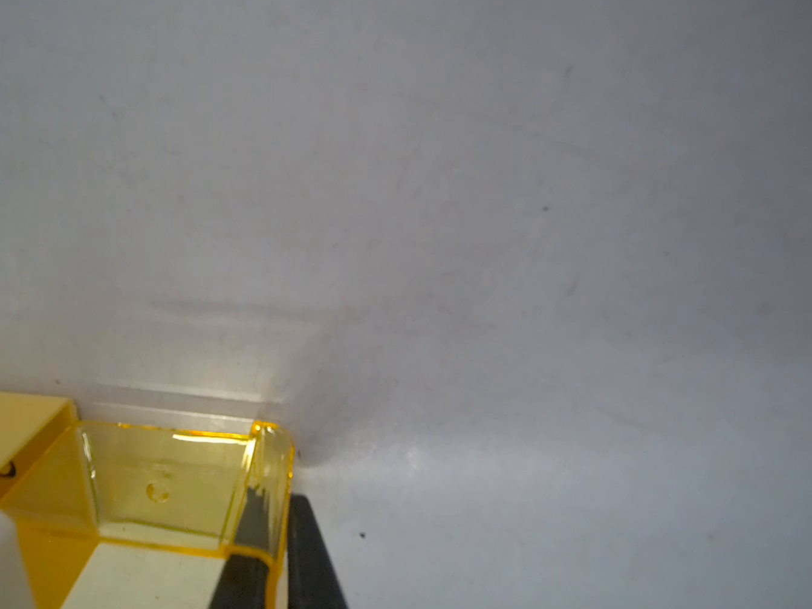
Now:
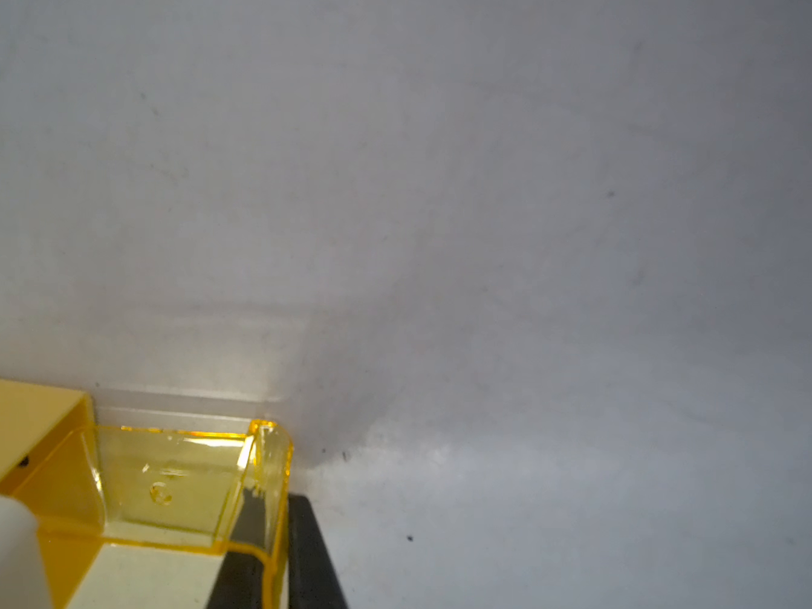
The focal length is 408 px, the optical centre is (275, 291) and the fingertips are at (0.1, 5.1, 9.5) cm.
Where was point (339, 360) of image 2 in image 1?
[324, 363]
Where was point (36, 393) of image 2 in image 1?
[19, 402]
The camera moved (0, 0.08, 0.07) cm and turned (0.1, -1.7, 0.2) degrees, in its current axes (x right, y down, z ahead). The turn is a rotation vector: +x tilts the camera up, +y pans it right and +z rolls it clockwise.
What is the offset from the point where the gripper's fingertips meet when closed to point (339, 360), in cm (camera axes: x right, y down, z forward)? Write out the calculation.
Match in image 1: (324, 363)
Lens distortion: small
With the camera's turn undone = (324, 363) rotated by (-0.1, 1.7, -0.2) degrees = (337, 364)
Shift in y = 364 − 360 = 4 px, too small to triangulate
Depth ≈ 9.4 cm
Right of the camera = (x − centre x) × depth ÷ focal length = (339 − 275) × 9.4 ÷ 408 = 1.5 cm
Down from the camera = (y − centre y) × depth ÷ focal length = (360 − 291) × 9.4 ÷ 408 = 1.6 cm
From the fingertips = (right, down, depth) − fingertips = (1.5, 1.6, 9.4) − (0.1, 5.1, 9.5) = (1.4, -3.5, -0.1) cm
Would closing now pinch that exact spot? no
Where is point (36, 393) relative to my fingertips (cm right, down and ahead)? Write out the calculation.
Match in image 1: (19, 402)
Lens distortion: small
With the camera's turn undone = (19, 402) rotated by (-0.1, 1.7, -0.2) degrees = (36, 402)
Shift in y = 402 − 393 = 9 px, too small to triangulate
Depth ≈ 10.6 cm
Right of the camera ≈ -6.2 cm
Down from the camera ≈ 2.5 cm
From the fingertips = (right, down, depth) − fingertips = (-6.2, 2.5, 10.6) − (0.1, 5.1, 9.5) = (-6.3, -2.6, 1.1) cm
Would closing now pinch that exact spot? no
